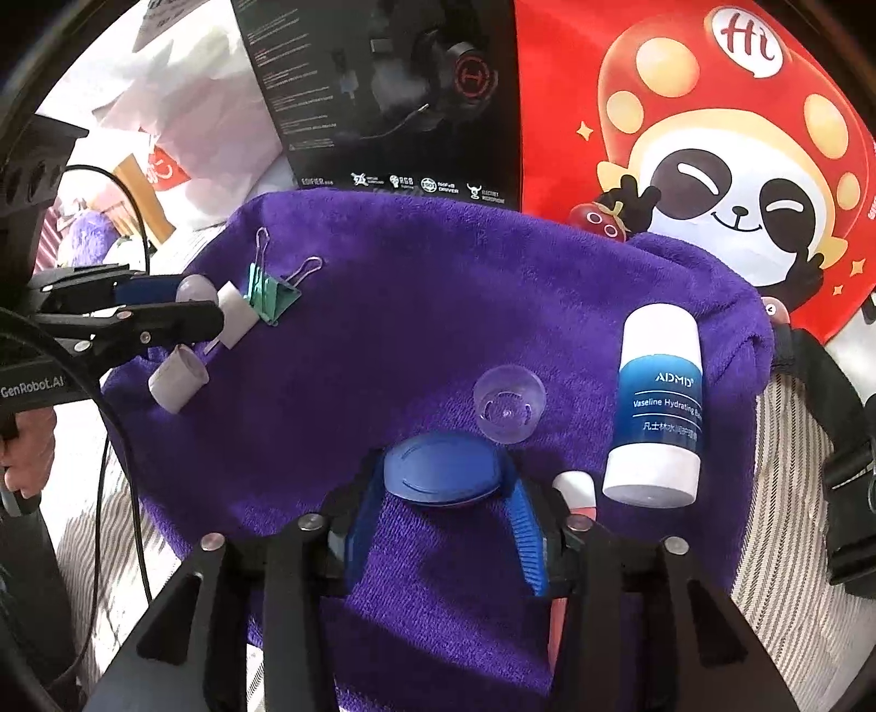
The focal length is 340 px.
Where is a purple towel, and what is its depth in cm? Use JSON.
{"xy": [427, 295], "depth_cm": 17.1}
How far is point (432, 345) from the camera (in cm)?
15.6
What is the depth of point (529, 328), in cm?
15.4
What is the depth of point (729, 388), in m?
0.10
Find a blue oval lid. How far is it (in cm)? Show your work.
Location: (433, 468)
Endpoints: (384, 469), (502, 469)
Span in pixels = 502 - 384 = 118 px
True span: about 3.6 cm
Distance = focal length * true span / span in pixels = 340 * 3.6 / 118 = 10.4 cm
